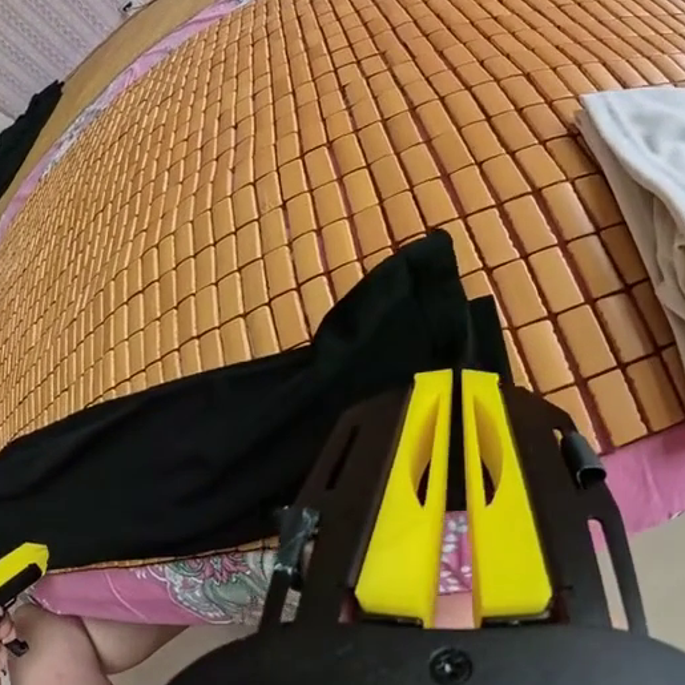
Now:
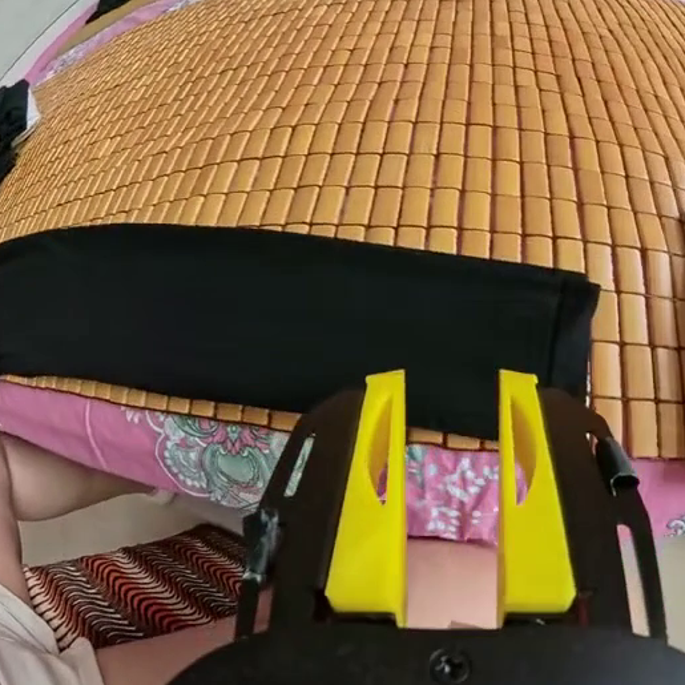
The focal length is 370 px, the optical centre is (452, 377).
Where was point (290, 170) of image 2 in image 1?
[167, 290]
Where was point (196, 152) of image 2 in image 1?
[95, 308]
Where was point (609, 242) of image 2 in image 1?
[493, 203]
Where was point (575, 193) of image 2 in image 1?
[436, 168]
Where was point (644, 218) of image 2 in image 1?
[525, 155]
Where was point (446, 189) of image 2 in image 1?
[302, 236]
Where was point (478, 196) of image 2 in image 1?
[335, 226]
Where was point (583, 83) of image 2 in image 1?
[410, 46]
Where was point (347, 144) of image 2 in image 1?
[204, 237]
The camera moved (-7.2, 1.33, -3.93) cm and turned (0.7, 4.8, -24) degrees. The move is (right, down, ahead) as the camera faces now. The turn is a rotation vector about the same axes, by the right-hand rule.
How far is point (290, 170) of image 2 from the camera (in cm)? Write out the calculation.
In image 1: (167, 290)
Lens distortion: too large to triangulate
Depth ≈ 28.1 cm
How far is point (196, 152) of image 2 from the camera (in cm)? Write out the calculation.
In image 1: (95, 308)
Lens distortion: too large to triangulate
Depth ≈ 29.0 cm
